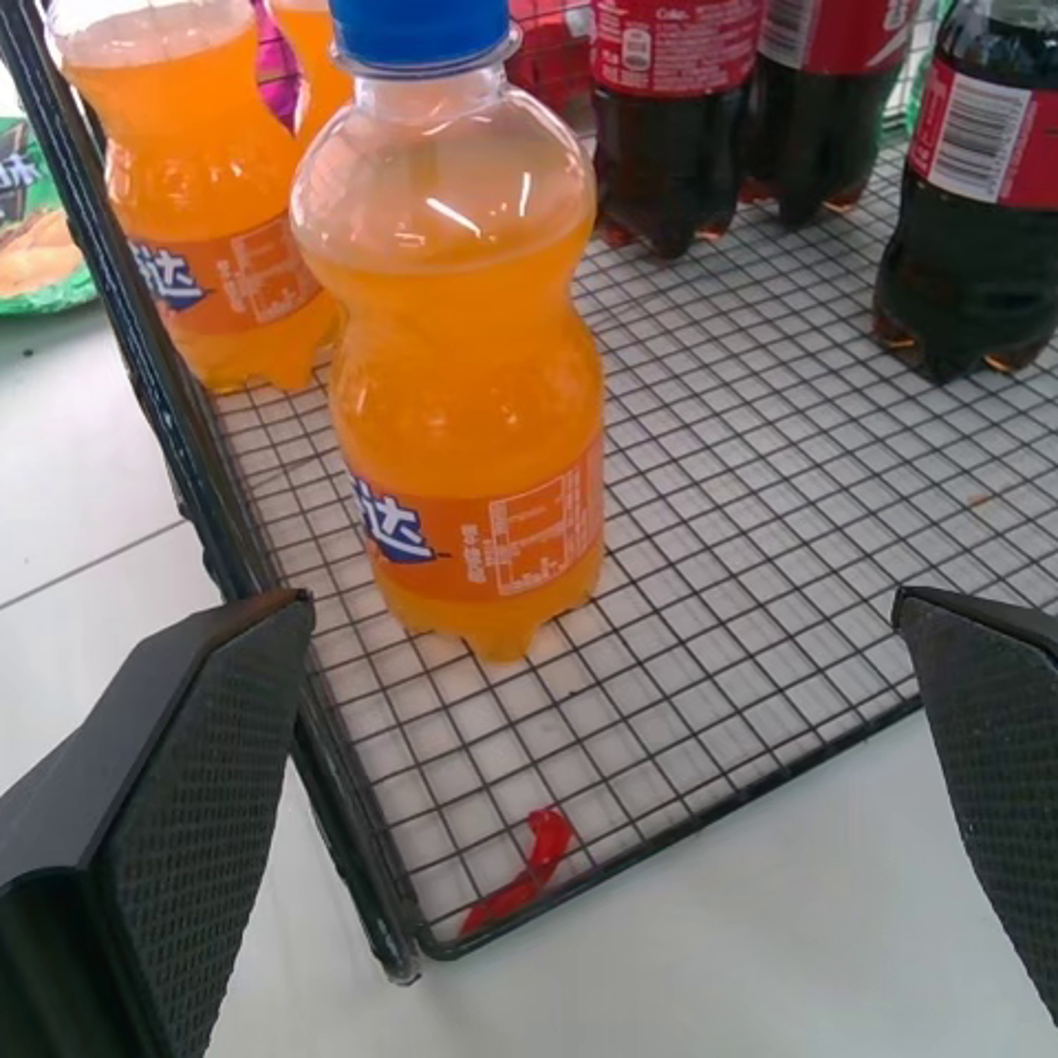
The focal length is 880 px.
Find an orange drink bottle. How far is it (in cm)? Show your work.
Position in the image: (455, 375)
Opposite edges: (340, 334), (585, 325)
Apparent size = sqrt((585 - 340)**2 + (334 - 325)**2) = 245 px
Actual size ~ 5.0 cm
Distance = focal length * actual size / apparent size = 880 * 5.0 / 245 = 18.0 cm
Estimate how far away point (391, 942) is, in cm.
11.9
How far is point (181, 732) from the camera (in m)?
0.069
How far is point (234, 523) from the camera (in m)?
0.110
